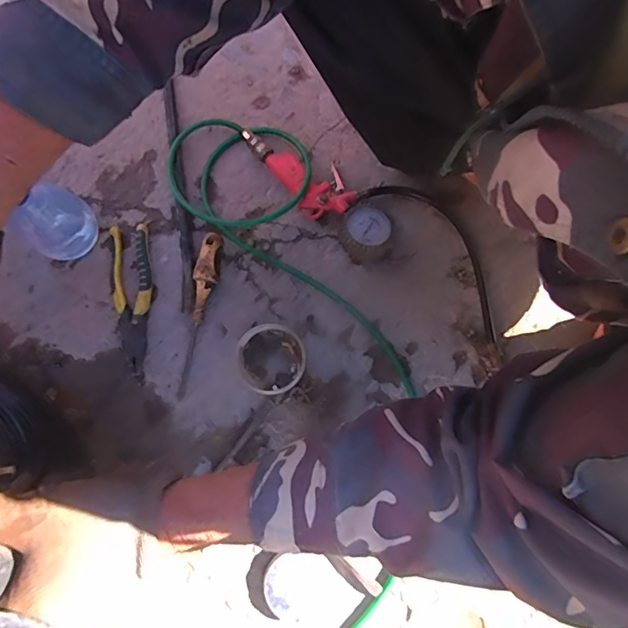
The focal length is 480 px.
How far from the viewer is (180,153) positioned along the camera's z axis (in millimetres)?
662

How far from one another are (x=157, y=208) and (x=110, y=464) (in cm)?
33.6

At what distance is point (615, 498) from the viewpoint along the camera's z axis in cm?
22.4

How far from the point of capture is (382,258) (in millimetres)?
644

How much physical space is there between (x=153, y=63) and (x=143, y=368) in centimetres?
41.0

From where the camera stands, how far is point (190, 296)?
61.5 cm

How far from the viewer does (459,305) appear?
637 mm

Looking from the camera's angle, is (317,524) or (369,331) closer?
(317,524)

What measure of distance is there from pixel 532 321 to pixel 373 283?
213 mm

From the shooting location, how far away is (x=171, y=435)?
60.2 centimetres

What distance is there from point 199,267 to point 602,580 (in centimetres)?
51.1

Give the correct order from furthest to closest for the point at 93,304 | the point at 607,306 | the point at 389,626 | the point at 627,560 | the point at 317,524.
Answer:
the point at 93,304 > the point at 389,626 > the point at 317,524 > the point at 607,306 > the point at 627,560

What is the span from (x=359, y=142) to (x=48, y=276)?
0.462 m

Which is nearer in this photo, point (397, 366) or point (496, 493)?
point (496, 493)

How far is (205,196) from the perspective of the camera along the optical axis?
66.3 cm

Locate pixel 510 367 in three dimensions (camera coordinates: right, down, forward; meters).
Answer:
(0.135, 0.037, 0.330)

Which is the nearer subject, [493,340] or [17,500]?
[17,500]

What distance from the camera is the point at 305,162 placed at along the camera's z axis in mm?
668

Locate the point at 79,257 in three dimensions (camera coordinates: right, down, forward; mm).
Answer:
(-311, -75, 638)

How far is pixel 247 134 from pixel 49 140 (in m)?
0.416

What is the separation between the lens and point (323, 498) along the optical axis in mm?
311

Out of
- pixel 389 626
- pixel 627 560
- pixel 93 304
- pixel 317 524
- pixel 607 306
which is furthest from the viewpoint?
pixel 93 304

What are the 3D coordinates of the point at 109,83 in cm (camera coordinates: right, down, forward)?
(-11.9, -13.5, 28.1)
